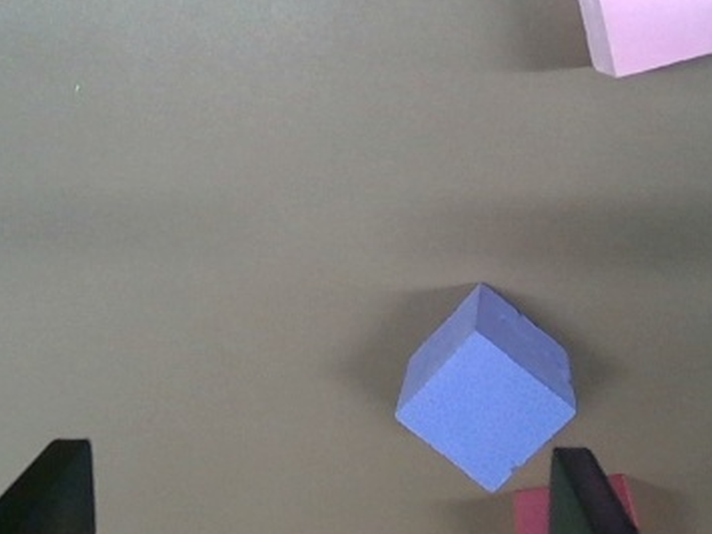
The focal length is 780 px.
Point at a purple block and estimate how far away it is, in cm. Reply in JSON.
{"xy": [488, 394], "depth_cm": 35.0}
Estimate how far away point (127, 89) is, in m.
0.400
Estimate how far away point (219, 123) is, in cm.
39.8
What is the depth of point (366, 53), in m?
0.380
